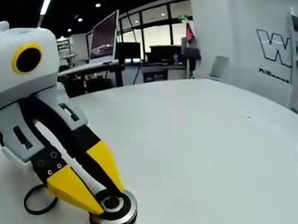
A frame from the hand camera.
distance the wheel seen at (114, 207) and pixel (152, 73)
Give it in cm. Round it. Digits only.
Answer: 196
Tell me the distance from the viewpoint to pixel (127, 148). Give it in cm. Round it. Digits only.
Answer: 22
Does the wheel seen at (114, 207) fall at a range of less than 15cm from the camera?
Answer: yes
Is pixel (207, 168) more in the foreground than pixel (152, 73)?
Answer: yes
What is the distance between the camera and pixel (222, 140)? Give it in cm. Round it. Digits only.
Answer: 25
How much greater is the camera distance to pixel (164, 31) than to pixel (192, 29)? Give it in cm. Round it. Digits only.
Answer: 107
Could you estimate how far pixel (50, 64) is from the camera? Give it in cm. Round it. Digits only.
Answer: 10
